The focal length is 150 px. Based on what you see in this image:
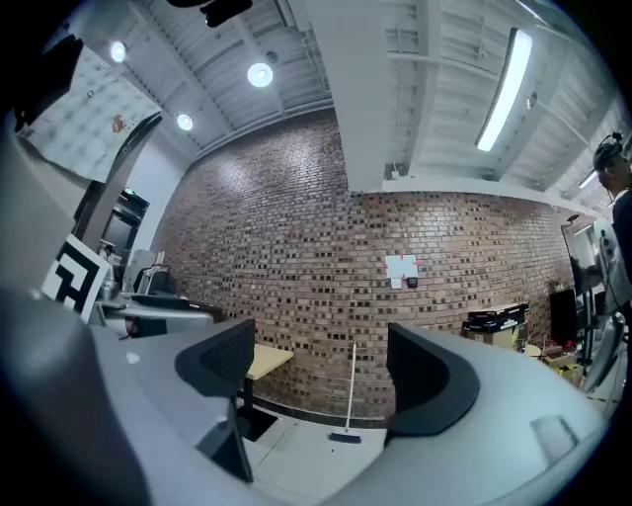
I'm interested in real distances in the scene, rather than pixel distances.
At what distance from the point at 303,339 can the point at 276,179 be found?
2157mm

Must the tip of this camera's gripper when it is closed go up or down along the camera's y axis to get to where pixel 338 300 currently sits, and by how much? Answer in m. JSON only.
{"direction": "down", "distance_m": 0.400}

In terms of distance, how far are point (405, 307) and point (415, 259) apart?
1.498ft

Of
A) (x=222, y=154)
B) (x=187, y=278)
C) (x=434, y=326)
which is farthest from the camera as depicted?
(x=222, y=154)

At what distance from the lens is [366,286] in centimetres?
130.4

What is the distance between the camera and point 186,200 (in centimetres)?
294.9

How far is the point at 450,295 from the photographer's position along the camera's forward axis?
1059mm

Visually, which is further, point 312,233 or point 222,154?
point 222,154

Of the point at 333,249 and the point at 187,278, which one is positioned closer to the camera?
the point at 333,249

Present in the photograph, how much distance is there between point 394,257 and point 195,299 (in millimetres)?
2679

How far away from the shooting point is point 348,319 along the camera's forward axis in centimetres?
124.7

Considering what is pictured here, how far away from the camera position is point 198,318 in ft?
0.384

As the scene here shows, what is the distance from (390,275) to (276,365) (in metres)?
1.214

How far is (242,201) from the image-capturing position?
2.171 m

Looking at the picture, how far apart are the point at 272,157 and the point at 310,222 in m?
1.720

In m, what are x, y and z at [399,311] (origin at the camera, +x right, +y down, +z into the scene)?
(0.712, 0.524, 1.153)

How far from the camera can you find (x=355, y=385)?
1.021 m

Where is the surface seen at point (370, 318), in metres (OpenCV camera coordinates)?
(0.465, 0.586, 1.200)

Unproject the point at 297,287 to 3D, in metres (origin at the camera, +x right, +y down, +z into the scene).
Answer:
(-0.199, 0.357, 1.470)

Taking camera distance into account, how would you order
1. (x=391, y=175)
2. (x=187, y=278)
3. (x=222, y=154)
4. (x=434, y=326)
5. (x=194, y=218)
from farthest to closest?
1. (x=222, y=154)
2. (x=194, y=218)
3. (x=187, y=278)
4. (x=391, y=175)
5. (x=434, y=326)

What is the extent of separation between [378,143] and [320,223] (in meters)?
0.977

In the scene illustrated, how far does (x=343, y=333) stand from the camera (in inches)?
47.91

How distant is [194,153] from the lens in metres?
3.884

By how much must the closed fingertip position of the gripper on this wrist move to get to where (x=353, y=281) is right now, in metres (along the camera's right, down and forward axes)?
(0.336, 0.222, 1.245)

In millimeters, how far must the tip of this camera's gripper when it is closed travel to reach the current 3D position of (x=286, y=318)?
1452

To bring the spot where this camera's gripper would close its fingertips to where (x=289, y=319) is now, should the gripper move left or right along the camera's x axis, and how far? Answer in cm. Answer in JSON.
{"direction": "left", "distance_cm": 26.5}

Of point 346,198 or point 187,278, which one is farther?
point 187,278
